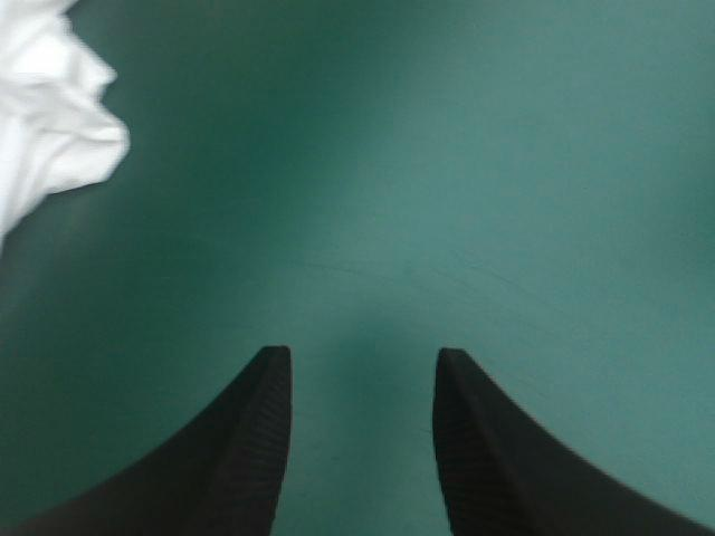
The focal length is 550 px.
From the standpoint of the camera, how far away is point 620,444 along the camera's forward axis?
321mm

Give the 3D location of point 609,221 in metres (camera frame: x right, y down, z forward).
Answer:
(0.156, -0.013, 0.343)

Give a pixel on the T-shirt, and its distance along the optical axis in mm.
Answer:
(45, 124), 349 mm

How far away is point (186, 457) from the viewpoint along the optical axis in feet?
0.252

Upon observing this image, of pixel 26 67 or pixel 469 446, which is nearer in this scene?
pixel 469 446

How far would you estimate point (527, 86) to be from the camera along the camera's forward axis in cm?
35.8

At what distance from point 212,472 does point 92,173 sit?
1.060 feet

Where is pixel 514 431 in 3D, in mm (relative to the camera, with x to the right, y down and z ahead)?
(24, 29, 86)

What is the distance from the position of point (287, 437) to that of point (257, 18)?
31.8 centimetres

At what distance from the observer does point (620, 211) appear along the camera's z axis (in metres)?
0.344

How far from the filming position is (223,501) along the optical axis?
0.068 meters

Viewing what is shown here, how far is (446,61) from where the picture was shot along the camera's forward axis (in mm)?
362

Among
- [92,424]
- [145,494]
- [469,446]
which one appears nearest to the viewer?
[145,494]

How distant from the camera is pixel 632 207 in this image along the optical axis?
1.131 feet

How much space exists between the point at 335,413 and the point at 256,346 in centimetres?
6.2

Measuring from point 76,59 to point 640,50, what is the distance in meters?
0.367

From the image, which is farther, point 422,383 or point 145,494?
point 422,383

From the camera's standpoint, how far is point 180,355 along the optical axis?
332mm
